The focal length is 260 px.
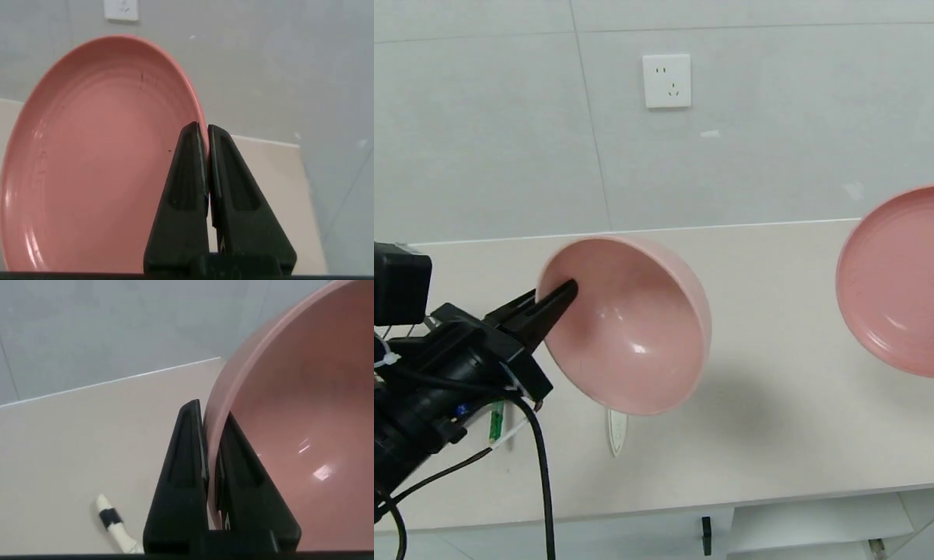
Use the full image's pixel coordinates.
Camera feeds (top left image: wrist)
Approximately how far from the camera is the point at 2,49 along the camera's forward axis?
71.1 cm

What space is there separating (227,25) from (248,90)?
156 mm

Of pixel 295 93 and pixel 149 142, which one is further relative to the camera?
pixel 295 93

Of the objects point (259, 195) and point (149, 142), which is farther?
point (149, 142)

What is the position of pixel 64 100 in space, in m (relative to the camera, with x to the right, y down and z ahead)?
(-0.092, -0.029, 0.188)

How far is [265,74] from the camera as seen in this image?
0.59m

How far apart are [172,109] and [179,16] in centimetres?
48.9

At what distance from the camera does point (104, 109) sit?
174 mm

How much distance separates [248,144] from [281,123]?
9.9 cm

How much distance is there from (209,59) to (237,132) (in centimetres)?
20.5

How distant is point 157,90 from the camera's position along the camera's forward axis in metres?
0.15

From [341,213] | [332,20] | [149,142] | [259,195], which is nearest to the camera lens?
[259,195]

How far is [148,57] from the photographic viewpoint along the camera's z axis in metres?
0.15

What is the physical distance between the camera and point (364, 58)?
52.6 centimetres

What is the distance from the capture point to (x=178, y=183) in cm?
9.0

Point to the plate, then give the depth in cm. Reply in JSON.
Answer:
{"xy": [93, 155], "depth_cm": 17.4}

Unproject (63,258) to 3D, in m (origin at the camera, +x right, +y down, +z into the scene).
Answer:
(-0.082, 0.078, 0.167)

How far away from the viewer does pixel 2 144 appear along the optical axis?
0.66 metres
